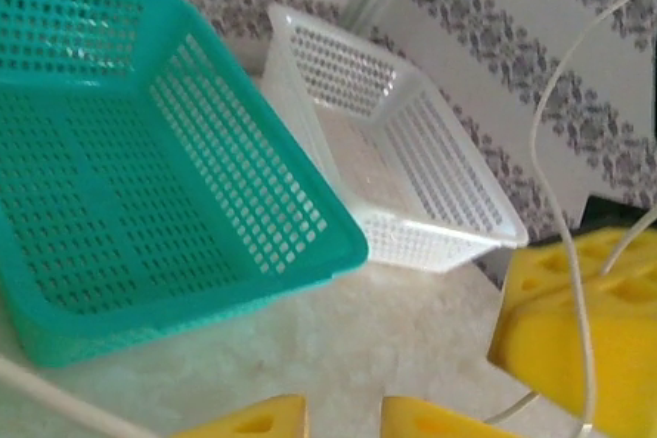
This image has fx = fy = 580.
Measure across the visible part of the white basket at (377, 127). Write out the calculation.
Actual size ≈ 36.6 cm
Edges: (299, 12), (463, 263)
Size in pixels = sqrt((463 - 299)^2 + (263 - 12)^2) = 300 px
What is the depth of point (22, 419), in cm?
33.6
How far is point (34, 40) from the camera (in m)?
0.503
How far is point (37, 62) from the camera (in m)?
0.516
